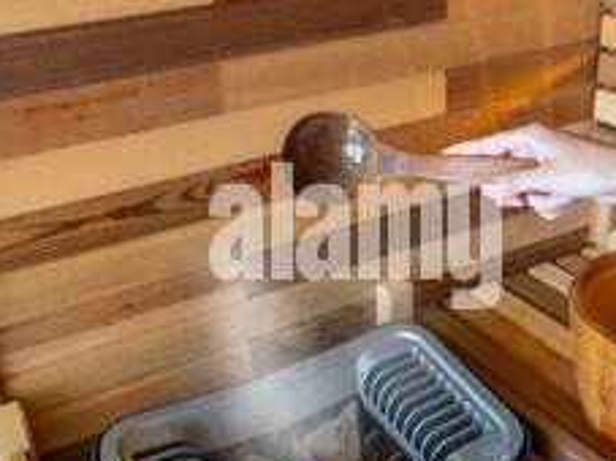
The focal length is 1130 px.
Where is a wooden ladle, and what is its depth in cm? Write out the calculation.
Location: (373, 158)
Endpoints: (283, 147), (527, 166)
Span in the image = √((527 - 283)² + (166 - 147)²) = 245 px
Actual span ≈ 29.5 cm
Depth = focal length × actual span / span in the image = 1130 × 29.5 / 245 = 136.1 cm
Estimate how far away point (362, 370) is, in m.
1.51
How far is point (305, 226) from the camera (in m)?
1.52
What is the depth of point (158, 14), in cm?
129.2
